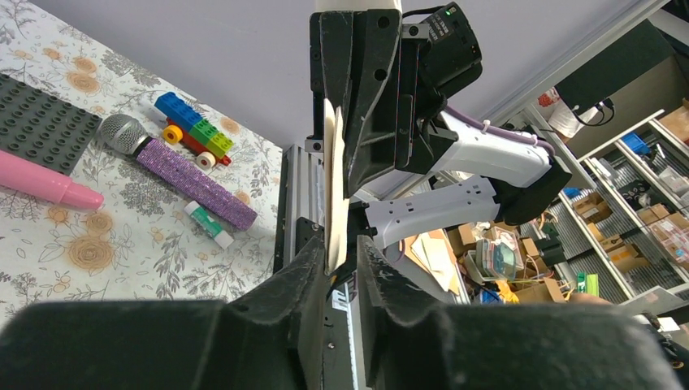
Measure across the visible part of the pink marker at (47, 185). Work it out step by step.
Actual size ≈ 3.1 cm
Opposite edges: (43, 198), (53, 171)
Apparent size = √((53 - 43)² + (198 - 171)²) = 29 px
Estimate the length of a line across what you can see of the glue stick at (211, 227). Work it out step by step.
Actual size ≈ 8.2 cm
Opposite edges: (188, 204), (230, 245)
Apparent size = √((230 - 188)² + (245 - 204)²) = 59 px
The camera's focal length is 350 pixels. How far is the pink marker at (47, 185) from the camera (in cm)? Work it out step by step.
Distance = focal length × actual size / apparent size = 350 × 3.1 / 29 = 37.4 cm
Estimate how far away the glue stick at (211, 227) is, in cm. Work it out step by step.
Distance = focal length × actual size / apparent size = 350 × 8.2 / 59 = 48.6 cm
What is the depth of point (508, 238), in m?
3.158
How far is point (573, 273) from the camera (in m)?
3.521
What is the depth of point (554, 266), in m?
3.547
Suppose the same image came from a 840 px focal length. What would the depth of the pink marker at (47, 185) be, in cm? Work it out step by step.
Distance = focal length × actual size / apparent size = 840 × 3.1 / 29 = 89.8 cm
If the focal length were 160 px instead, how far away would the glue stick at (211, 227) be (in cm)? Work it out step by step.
Distance = focal length × actual size / apparent size = 160 × 8.2 / 59 = 22.2 cm
